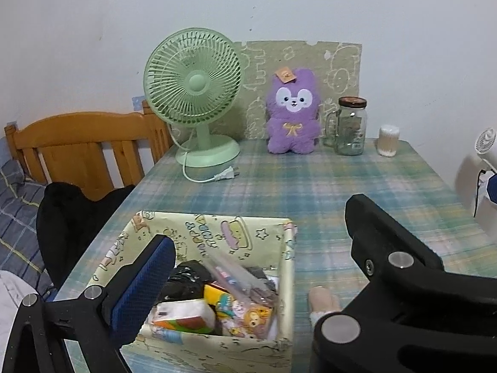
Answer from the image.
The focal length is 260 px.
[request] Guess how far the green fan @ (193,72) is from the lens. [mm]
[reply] 476 millimetres
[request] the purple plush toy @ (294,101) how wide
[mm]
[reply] 123 millimetres
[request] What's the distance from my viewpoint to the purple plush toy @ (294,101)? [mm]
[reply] 636 millimetres
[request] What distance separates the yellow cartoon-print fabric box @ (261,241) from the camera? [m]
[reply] 0.294 metres
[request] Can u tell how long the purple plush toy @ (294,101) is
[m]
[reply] 0.183 metres
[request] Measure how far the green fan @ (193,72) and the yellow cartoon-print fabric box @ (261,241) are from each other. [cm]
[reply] 35.9 centimetres
